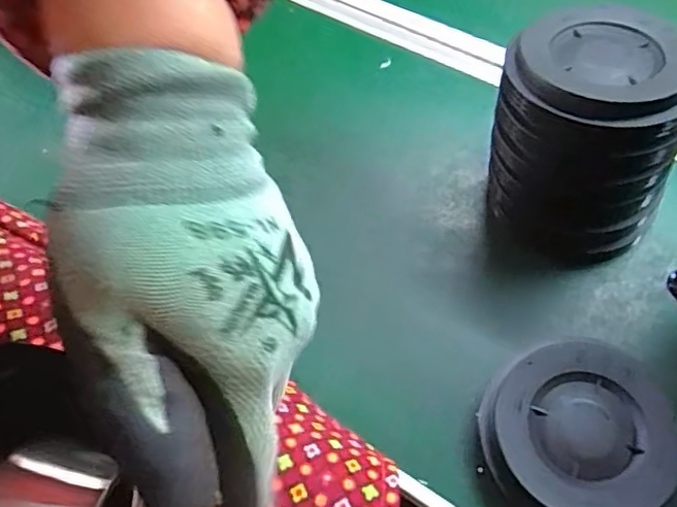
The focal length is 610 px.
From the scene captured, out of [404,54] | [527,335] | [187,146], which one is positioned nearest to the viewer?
[187,146]

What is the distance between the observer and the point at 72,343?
6.86 inches

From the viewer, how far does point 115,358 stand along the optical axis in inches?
6.74

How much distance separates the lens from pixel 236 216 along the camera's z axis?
0.192 metres

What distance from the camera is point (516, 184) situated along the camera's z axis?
1.398ft

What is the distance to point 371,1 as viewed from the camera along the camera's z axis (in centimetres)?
60.0

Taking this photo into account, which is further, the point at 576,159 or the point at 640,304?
the point at 640,304

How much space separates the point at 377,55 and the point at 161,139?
42.0 cm

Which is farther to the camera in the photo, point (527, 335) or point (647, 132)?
point (527, 335)

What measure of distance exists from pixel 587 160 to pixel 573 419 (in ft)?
0.529

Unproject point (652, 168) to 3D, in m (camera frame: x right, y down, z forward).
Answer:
(0.197, -0.054, 0.376)

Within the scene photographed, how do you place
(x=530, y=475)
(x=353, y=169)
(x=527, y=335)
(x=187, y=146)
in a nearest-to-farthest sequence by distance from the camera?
(x=187, y=146)
(x=530, y=475)
(x=527, y=335)
(x=353, y=169)

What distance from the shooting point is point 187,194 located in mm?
185

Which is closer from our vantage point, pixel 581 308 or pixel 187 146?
pixel 187 146

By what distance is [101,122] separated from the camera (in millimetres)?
185

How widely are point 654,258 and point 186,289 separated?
383 millimetres

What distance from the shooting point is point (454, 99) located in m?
0.537

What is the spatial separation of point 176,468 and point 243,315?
4.5 cm

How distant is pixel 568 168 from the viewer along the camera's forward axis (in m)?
0.388

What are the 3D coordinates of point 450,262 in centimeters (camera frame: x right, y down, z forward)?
(8.4, 0.7, 45.5)

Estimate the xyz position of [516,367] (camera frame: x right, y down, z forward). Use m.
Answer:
(0.113, 0.072, 0.382)

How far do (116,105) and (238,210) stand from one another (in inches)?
1.84

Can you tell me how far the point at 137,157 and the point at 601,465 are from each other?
0.313 metres
